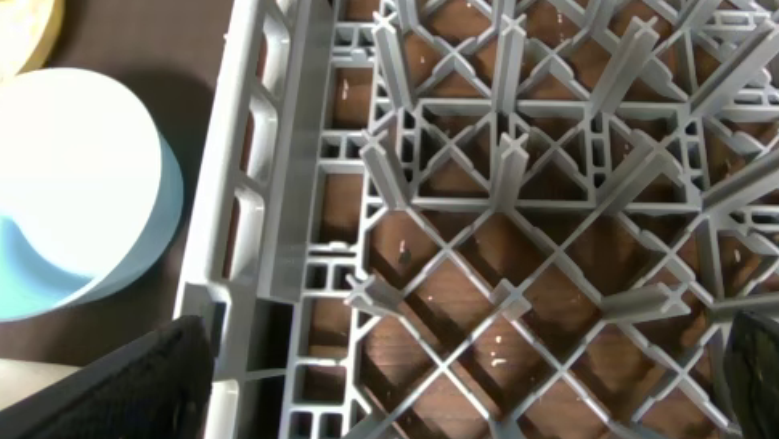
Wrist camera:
The side offset from the fingertips to the light blue bowl located at column 7, row 285 works out to 0.22 meters left.
In the gripper's forward direction, the gap from the tips to the light blue bowl located at column 7, row 285 measures 0.13 meters.
